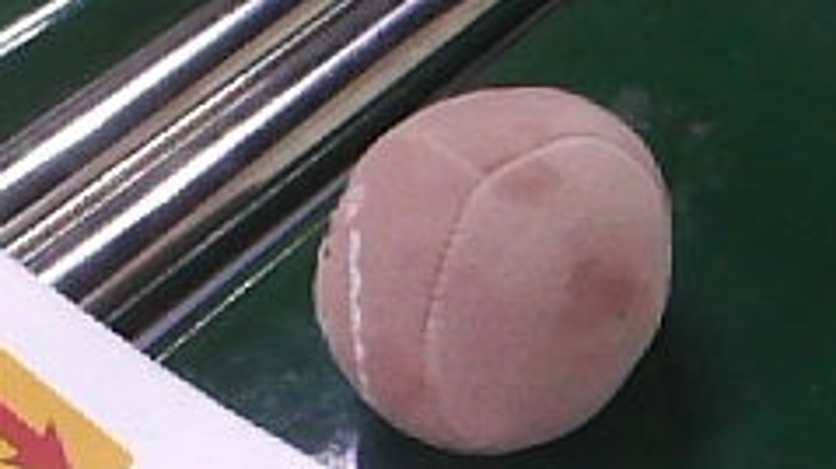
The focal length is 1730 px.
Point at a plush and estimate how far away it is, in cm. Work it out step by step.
Position in the image: (494, 250)
Endpoints: (493, 92), (493, 453)
Apparent size = 453 - 92 = 361 px
Physical size ~ 8.0 cm
Distance = focal length * physical size / apparent size = 1730 * 8.0 / 361 = 38.3 cm
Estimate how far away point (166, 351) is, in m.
0.456
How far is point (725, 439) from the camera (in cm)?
41.5
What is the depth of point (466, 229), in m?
0.367
